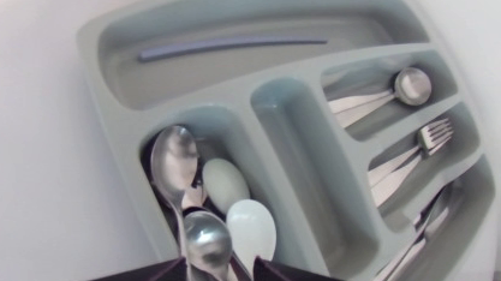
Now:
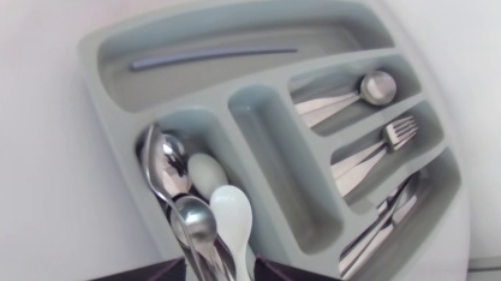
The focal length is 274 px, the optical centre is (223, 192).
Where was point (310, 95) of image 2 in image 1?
[341, 92]
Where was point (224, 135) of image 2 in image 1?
[245, 137]
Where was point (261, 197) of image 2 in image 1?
[286, 209]
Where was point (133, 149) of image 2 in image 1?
[139, 151]
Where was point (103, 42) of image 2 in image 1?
[106, 29]
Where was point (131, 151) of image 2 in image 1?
[135, 153]
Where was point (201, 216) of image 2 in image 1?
[215, 235]
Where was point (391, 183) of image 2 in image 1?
[426, 193]
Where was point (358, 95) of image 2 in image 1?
[393, 94]
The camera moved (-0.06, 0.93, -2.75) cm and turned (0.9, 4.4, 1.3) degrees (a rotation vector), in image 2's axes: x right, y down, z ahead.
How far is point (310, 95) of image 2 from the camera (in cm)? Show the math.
Same point in image 1: (341, 92)
Lens distortion: too large to triangulate
Estimated depth ≈ 25.0 cm
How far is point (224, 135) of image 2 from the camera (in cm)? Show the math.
Same point in image 1: (245, 137)
Lens distortion: small
Without the rotation = (245, 137) rotated by (-0.9, -4.4, -1.3) degrees = (223, 141)
Shift in y = 141 − 135 = 6 px, too small to triangulate
Estimated depth ≈ 17.2 cm
